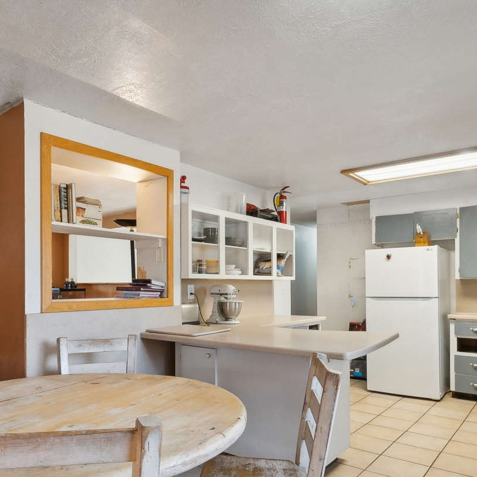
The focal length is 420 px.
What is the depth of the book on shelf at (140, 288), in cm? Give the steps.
Endpoints: (116, 286), (164, 289)
Real size ≈ 37.0 cm
Size in pixels = √((164 − 116)² + (289 − 286)²) = 48 px
Depth = focal length × real size ÷ size in pixels = 420 × 37.0 ÷ 48 = 323.8 cm
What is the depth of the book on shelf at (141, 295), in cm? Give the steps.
Endpoints: (115, 294), (160, 294)
Real size ≈ 33.4 cm
Size in pixels = 160 − 115 = 45 px
Depth = focal length × real size ÷ size in pixels = 420 × 33.4 ÷ 45 = 311.7 cm
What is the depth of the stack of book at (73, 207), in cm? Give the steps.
Endpoints: (52, 204), (101, 204)
Real size ≈ 31.2 cm
Size in pixels = 101 − 52 = 49 px
Depth = focal length × real size ÷ size in pixels = 420 × 31.2 ÷ 49 = 267.4 cm
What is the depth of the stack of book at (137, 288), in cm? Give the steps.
Endpoints: (116, 288), (165, 288)
Real size ≈ 37.2 cm
Size in pixels = 165 − 116 = 49 px
Depth = focal length × real size ÷ size in pixels = 420 × 37.2 ÷ 49 = 318.9 cm
